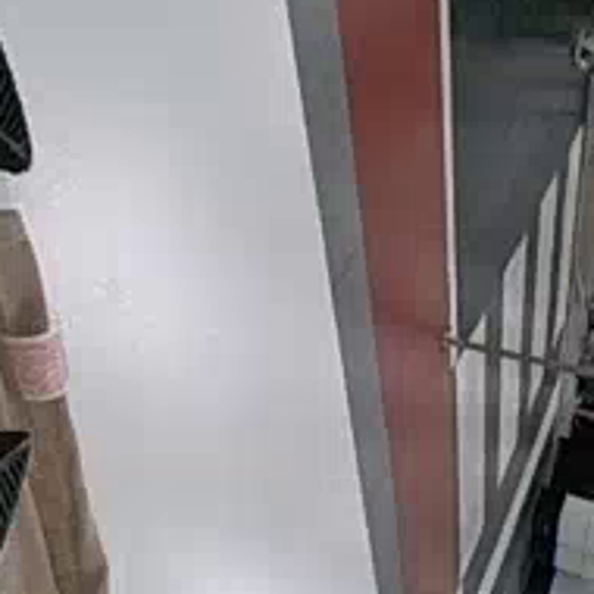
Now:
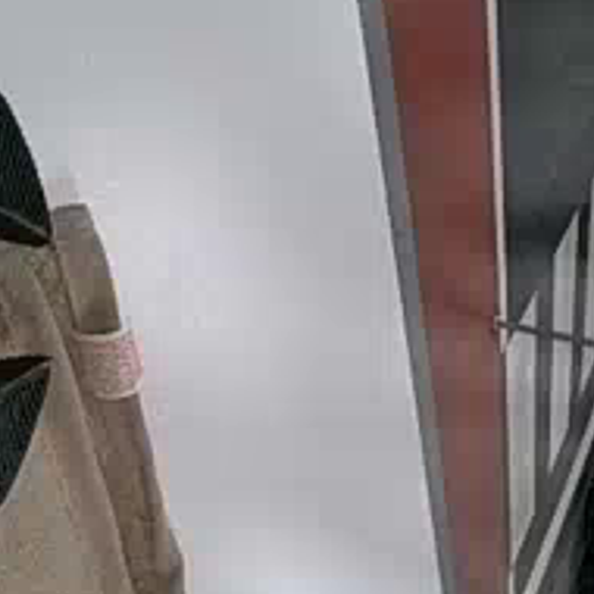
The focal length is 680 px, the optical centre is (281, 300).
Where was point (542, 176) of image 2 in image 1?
[492, 198]
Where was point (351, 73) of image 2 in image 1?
[285, 100]
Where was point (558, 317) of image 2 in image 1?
[506, 335]
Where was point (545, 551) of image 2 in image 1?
[494, 564]
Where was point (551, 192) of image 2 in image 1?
[501, 215]
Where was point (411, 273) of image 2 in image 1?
[363, 290]
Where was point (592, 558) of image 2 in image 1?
[540, 571]
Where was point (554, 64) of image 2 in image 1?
[505, 89]
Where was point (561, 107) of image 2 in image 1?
[511, 132]
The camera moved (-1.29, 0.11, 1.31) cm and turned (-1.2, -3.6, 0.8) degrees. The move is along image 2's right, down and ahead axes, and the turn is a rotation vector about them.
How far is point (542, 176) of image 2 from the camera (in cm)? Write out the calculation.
Same point in image 1: (492, 198)
Lens distortion: small
Without the rotation = (492, 198) rotated by (1.2, 3.6, -0.8) degrees = (539, 178)
Disparity in x = 539 - 542 = -3 px, too small to triangulate
Depth: about 380.7 cm
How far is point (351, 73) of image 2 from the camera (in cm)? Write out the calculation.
Same point in image 1: (285, 100)
Lens distortion: small
Without the rotation = (285, 100) rotated by (1.2, 3.6, -0.8) degrees = (325, 84)
Disparity in x = 325 - 351 = -26 px
Pixels from centre = 325 - 281 = 44 px
Depth = (focal length * move right - pixels from centre * move ahead) / disparity = (680 * (-1.29) - 44 * 1.31) / (-26) = (-877.2 - 57.64) / (-26) = -934.84 / (-26) = 36.0 cm
